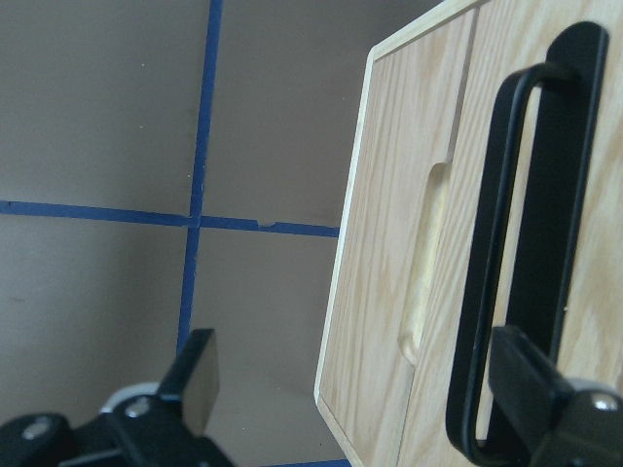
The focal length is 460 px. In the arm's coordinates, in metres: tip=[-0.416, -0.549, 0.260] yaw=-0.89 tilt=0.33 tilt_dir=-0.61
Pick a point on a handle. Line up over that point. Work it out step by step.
Handle: at (571, 72)
Where the gripper would land: (248, 245)
Offset right in the image ~ 0.096 m
Offset up in the image ~ 0.098 m
Image right, in the arm's axes = (cos(yaw), sin(yaw)) = (cos(-0.89), sin(-0.89)) = (0.629, -0.777)
Image up, in the arm's axes = (-sin(yaw), cos(yaw)) = (0.777, 0.629)
Move = offset right * image right + offset up * image up = 0.096 * (0.629, -0.777) + 0.098 * (0.777, 0.629) = (0.137, -0.013) m
Target = tip + move = (-0.416, -0.549) + (0.137, -0.013) = (-0.279, -0.562) m
Distance to move = sqrt(0.137**2 + (-0.013)**2) = 0.138 m
Lined up before moving (within 0.02 m)? 0.138 >= 0.02, so no
